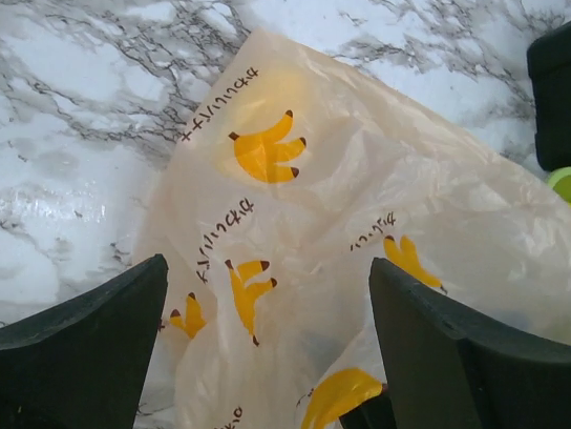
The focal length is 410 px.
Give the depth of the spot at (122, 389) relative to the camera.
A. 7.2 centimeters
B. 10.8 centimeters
B
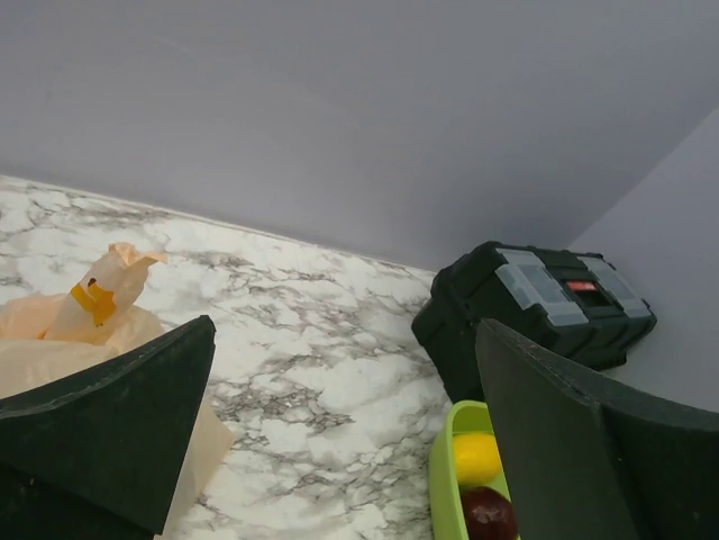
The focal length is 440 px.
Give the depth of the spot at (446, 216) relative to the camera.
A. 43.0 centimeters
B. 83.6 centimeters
B
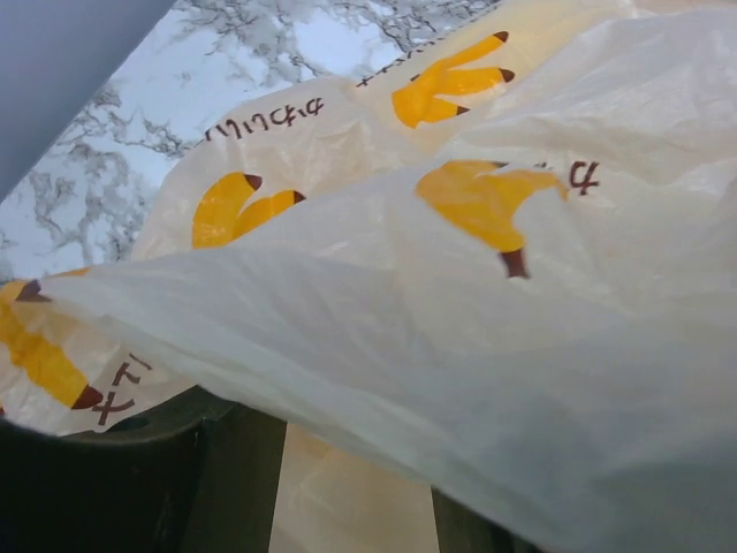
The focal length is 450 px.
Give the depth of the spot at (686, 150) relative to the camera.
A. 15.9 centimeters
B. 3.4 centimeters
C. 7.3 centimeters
A
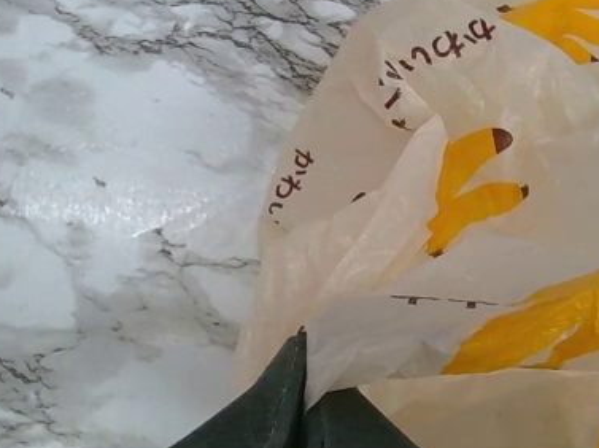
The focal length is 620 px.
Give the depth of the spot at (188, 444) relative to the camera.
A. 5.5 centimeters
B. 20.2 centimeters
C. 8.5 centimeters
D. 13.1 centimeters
C
